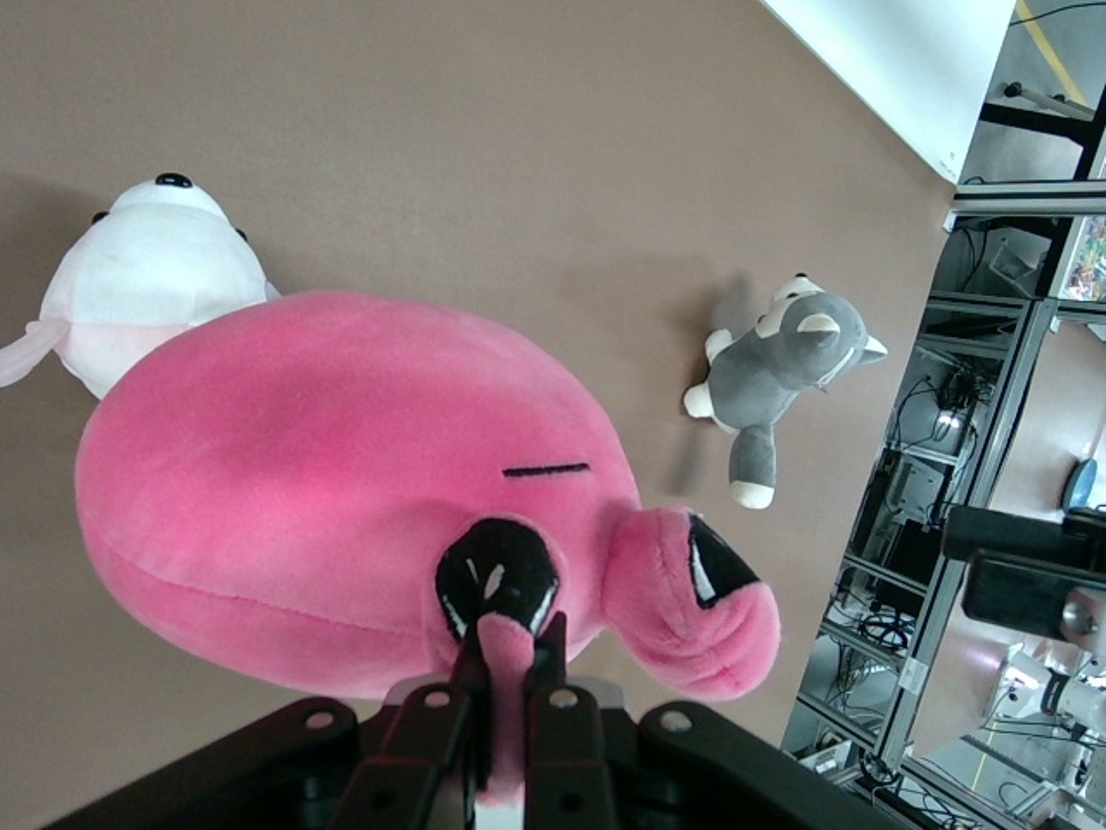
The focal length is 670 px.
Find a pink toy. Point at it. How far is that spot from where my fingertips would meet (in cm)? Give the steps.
Where the fingertips would meet: pixel (516, 675), depth ≈ 16.4 cm
Pink toy: pixel (344, 467), depth ≈ 17.1 cm
Ahead = object depth - fingertip depth = 17.1 - 16.4 = 0.7 cm
Right of the fingertips ≈ -4.4 cm
Down from the fingertips ≈ -5.1 cm
Straight-line distance = √(ahead² + right² + down²) = √(0.7² + (-4.4)² + (-5.1)²) = 6.8 cm
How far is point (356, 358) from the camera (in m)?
0.183
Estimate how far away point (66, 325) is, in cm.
30.4
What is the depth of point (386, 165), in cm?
51.9
